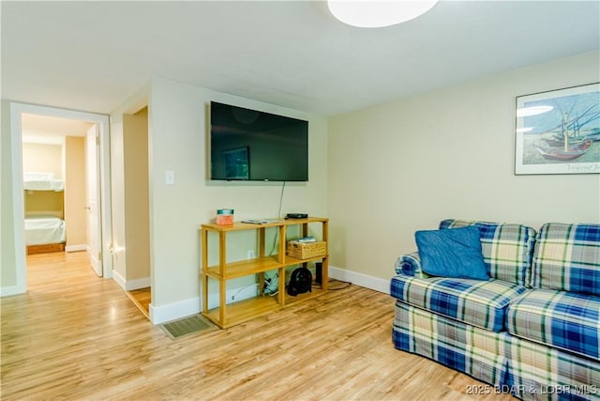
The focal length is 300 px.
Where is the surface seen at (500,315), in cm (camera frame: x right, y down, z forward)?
(116, 66, 174)

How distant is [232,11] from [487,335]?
2.33 metres

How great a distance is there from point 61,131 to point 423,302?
19.0 feet

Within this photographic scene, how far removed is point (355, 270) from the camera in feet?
12.0

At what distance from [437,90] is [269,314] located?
8.77ft

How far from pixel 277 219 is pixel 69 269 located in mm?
3290

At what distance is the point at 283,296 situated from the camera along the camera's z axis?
9.71 feet

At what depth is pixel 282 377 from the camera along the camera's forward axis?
187 cm

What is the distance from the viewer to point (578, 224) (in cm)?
202

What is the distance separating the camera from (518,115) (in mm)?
2404

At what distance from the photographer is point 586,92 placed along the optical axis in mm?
2121

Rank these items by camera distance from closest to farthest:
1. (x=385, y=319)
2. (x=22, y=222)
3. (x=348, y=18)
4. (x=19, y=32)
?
(x=348, y=18), (x=19, y=32), (x=385, y=319), (x=22, y=222)

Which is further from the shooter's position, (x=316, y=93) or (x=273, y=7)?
(x=316, y=93)

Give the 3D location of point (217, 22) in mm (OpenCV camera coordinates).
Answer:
(-469, -1007, 1688)

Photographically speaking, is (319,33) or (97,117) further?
(97,117)

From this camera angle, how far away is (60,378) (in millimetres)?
1844

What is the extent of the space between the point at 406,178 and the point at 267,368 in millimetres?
2242

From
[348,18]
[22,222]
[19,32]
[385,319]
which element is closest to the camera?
[348,18]

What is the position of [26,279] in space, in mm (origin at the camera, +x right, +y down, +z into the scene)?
(-3244, 935, 3545)

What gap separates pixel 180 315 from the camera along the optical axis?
2717 millimetres

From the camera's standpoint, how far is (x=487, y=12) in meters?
1.61

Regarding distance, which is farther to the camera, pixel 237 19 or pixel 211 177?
pixel 211 177

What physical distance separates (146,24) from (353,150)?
2530 millimetres
